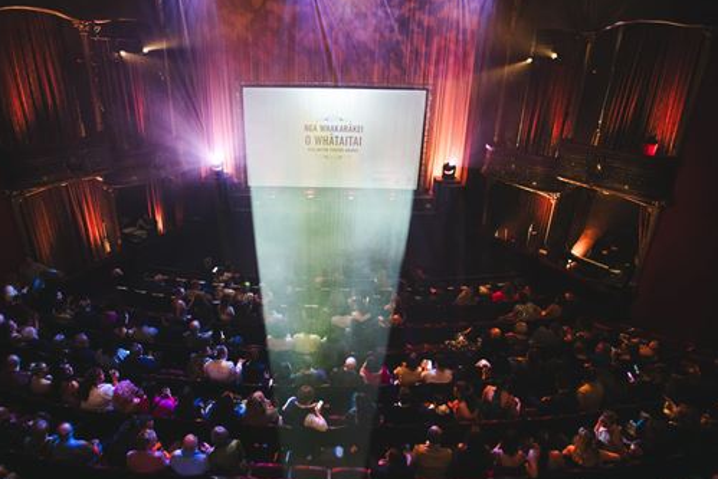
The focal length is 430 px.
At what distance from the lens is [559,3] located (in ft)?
31.9

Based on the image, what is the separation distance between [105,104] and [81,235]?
299 cm

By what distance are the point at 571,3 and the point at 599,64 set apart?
169 centimetres

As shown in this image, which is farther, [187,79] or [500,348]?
[187,79]

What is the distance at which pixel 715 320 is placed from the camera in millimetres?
7576

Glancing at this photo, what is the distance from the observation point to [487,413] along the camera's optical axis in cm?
570

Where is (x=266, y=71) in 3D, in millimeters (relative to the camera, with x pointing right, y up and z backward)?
(-2471, 4491, -11143)

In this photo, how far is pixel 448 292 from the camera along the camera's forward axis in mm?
8804

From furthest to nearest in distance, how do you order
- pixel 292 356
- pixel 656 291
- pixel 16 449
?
pixel 656 291
pixel 292 356
pixel 16 449

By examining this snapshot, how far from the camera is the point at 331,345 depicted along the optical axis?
21.1 feet

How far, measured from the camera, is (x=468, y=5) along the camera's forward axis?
10.9 meters

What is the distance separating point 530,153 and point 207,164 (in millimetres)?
8425

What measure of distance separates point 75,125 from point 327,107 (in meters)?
5.82

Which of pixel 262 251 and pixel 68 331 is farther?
pixel 262 251

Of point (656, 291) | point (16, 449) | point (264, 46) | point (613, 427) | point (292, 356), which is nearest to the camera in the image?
point (16, 449)

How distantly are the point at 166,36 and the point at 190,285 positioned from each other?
656 cm

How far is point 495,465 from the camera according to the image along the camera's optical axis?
16.7ft

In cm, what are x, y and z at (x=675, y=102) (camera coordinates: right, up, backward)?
(535, 234, -758)

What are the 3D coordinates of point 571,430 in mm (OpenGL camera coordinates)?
(2773, -2499, -5964)

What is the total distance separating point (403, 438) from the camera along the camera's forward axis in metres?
5.42

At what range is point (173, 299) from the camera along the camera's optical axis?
764 centimetres

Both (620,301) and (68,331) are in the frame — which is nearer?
(68,331)

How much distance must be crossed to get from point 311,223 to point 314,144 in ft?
7.46
